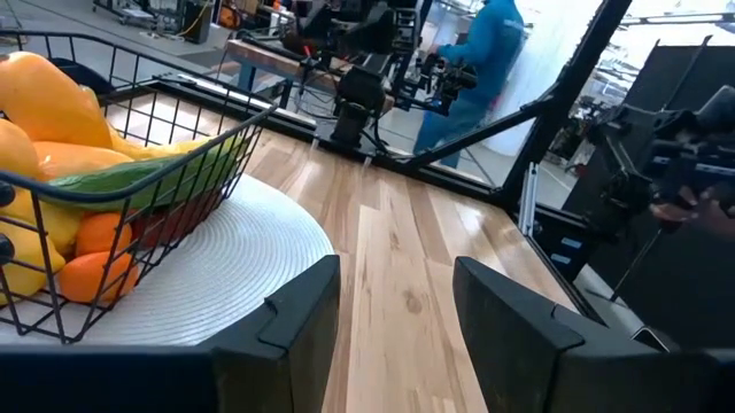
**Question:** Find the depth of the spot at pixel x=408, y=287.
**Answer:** 40.9 cm.

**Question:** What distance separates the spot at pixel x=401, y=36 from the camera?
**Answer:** 54.1 cm.

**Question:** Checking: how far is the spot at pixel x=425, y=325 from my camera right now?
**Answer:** 36.4 cm.

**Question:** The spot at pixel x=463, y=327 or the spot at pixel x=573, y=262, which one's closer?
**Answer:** The spot at pixel x=463, y=327.

